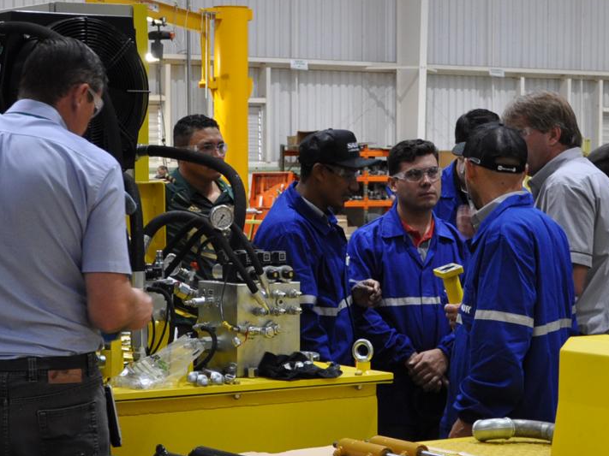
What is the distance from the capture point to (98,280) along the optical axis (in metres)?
2.55

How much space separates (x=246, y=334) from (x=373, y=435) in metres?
0.54

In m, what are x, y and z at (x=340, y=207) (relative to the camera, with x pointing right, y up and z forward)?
(0.12, 0.07, 4.39)

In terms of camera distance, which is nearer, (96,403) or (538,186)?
(96,403)

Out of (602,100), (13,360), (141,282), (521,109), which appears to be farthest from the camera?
(602,100)

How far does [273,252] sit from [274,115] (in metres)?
12.3

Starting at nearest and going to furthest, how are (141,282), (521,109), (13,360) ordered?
(13,360), (141,282), (521,109)

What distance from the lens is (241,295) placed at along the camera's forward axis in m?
3.52

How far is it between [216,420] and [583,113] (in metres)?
15.1

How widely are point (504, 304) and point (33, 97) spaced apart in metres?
1.30

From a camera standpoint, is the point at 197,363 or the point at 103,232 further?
the point at 197,363

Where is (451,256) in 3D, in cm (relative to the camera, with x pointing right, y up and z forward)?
(51, -10, 447)

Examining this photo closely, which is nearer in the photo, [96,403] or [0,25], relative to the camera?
[96,403]

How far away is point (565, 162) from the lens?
383 cm

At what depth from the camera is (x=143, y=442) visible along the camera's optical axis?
3.40 m

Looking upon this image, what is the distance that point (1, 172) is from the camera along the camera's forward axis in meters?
2.55

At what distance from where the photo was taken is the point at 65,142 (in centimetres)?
259

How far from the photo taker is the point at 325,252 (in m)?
4.19

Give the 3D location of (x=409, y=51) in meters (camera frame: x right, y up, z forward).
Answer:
(1.33, 2.22, 16.20)

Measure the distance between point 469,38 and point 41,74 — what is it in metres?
14.9

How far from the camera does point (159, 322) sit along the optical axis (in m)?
3.83

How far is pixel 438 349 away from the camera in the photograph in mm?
4263

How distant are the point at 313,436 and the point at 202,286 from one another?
55 centimetres
